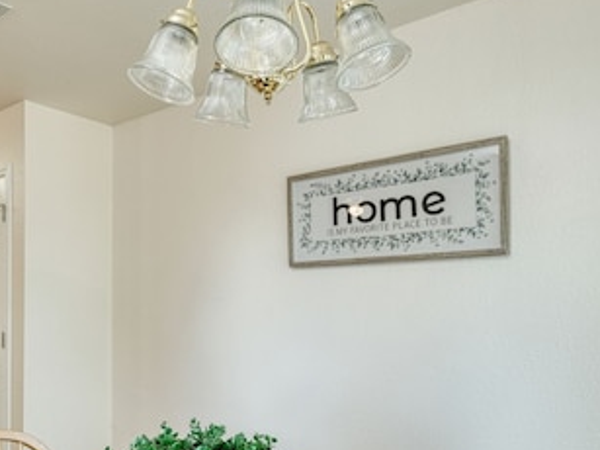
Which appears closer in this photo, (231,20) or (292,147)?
(231,20)

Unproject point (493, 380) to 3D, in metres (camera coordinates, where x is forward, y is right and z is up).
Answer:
(2.13, 0.69, -0.58)

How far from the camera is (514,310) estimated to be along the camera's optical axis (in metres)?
2.13

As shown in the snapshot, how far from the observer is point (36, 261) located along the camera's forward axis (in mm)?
2918

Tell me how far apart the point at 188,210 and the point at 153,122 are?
0.62 metres

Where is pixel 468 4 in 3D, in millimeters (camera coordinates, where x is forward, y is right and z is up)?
(2371, 606, 809)

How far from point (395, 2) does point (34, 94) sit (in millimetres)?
1874

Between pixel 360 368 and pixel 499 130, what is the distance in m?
1.06

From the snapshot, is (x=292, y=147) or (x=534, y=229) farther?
(x=292, y=147)

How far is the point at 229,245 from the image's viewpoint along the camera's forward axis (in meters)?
2.89

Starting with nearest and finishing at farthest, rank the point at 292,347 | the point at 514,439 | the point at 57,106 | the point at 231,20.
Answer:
the point at 231,20 < the point at 514,439 < the point at 292,347 < the point at 57,106

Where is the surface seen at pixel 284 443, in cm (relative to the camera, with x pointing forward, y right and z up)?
(257, -8, -104)

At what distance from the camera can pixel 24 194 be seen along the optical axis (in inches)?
115

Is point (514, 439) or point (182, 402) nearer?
point (514, 439)

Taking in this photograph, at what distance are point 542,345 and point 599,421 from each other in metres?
0.29

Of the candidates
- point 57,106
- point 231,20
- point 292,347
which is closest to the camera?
point 231,20

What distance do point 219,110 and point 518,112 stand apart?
4.27 ft

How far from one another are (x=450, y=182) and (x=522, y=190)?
0.82ft

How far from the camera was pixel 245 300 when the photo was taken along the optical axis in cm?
279

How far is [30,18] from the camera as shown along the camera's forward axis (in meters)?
2.19

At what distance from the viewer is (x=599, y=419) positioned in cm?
194

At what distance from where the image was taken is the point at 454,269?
2.27 m

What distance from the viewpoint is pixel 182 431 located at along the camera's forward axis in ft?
9.64
